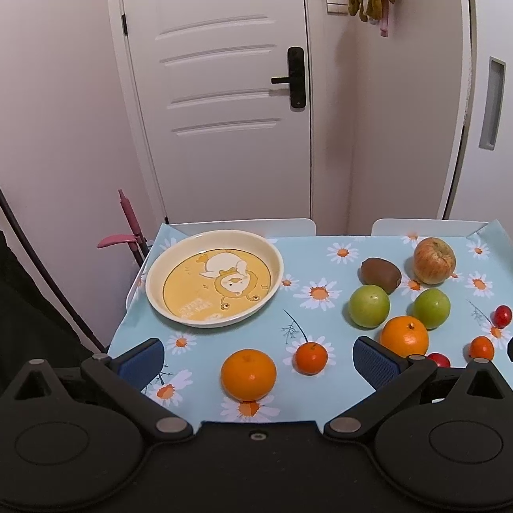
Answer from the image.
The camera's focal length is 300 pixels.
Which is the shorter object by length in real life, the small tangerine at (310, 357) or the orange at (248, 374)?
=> the small tangerine
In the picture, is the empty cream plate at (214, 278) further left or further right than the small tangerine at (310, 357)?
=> left
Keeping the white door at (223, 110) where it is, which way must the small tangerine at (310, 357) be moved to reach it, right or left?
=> left
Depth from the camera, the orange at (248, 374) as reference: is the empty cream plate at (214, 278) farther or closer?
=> farther
